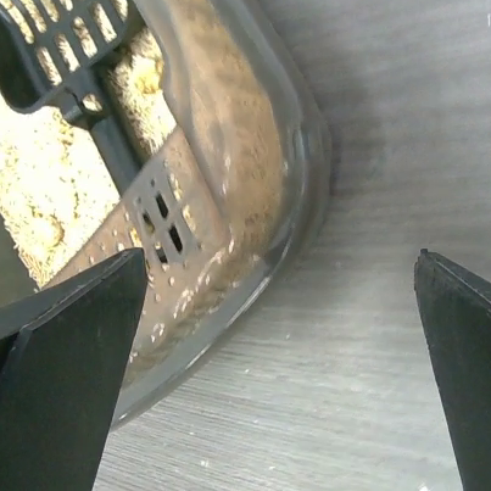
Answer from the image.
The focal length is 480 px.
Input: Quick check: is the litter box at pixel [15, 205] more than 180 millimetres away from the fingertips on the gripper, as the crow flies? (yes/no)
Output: yes
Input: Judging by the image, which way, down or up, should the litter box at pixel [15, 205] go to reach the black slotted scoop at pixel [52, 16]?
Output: up
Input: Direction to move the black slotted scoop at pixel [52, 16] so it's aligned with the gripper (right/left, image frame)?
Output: right
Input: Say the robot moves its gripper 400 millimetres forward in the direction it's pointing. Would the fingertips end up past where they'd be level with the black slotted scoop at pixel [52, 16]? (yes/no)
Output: yes
